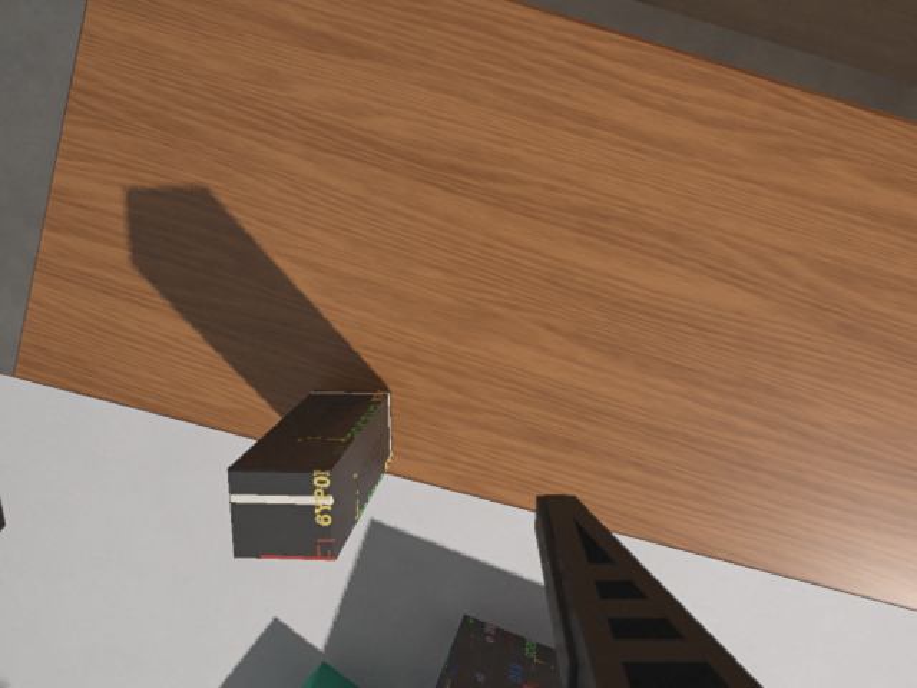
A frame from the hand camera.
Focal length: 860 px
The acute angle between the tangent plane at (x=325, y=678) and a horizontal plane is 89 deg.
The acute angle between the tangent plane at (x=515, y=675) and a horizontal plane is 90 deg.
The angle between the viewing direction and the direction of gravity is 13 deg.
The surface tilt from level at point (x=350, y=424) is 90 deg.
